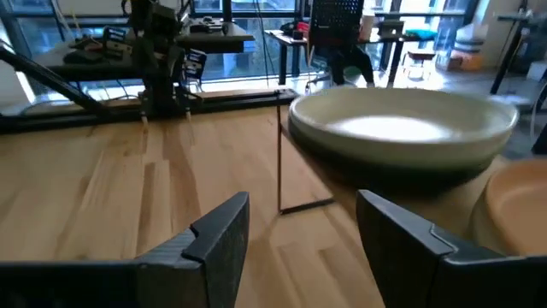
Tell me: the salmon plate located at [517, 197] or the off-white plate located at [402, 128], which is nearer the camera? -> the salmon plate
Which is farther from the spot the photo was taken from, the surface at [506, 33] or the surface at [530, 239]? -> the surface at [506, 33]
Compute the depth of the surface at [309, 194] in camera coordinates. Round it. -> 47cm
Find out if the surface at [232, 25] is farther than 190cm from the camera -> no
